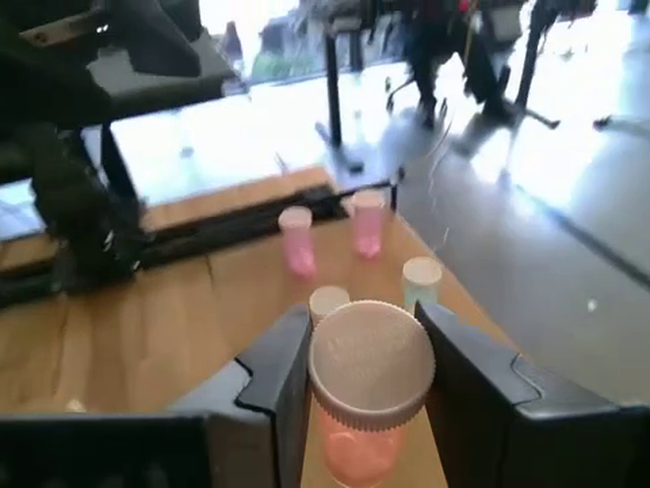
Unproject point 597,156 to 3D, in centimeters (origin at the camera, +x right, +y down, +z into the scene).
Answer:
(152.0, -48.7, 242.6)

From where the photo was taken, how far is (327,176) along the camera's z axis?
82.3cm

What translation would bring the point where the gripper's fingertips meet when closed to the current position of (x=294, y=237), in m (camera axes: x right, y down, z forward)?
(-0.036, -0.024, 0.252)

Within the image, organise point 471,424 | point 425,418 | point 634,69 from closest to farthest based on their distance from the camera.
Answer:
point 471,424, point 425,418, point 634,69

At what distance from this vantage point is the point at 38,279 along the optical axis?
2.029 feet

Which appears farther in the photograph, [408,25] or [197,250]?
[408,25]

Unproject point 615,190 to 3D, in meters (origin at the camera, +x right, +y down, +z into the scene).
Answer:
(1.441, -0.266, 2.159)

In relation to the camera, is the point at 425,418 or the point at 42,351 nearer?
the point at 425,418

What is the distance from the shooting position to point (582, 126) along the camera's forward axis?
2.715m

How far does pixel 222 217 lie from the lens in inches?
28.29

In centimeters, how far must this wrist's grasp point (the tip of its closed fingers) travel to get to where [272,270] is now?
30.3

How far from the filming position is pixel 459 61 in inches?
120.41

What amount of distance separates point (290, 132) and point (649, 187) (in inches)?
82.60

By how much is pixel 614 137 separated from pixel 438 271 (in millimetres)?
2875

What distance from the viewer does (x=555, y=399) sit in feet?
0.200

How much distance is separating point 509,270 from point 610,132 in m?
1.513

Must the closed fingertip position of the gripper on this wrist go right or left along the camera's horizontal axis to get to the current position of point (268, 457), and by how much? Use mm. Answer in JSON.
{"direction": "left", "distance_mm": 18}

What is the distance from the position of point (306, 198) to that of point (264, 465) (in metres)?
0.686

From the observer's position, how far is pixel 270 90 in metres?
3.696

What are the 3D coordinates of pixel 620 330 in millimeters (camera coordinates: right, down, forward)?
(1023, 297, 1503)

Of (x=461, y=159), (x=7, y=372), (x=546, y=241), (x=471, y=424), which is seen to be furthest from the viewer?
(x=461, y=159)

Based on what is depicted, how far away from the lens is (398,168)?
2516mm

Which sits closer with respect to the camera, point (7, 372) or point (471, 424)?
point (471, 424)

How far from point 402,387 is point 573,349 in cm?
163.3

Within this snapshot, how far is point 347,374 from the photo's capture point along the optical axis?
0.276ft

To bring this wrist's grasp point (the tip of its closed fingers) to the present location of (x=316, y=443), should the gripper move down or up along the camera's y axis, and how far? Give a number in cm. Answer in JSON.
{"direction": "down", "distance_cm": 10.6}

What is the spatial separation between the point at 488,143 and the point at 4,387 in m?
2.673
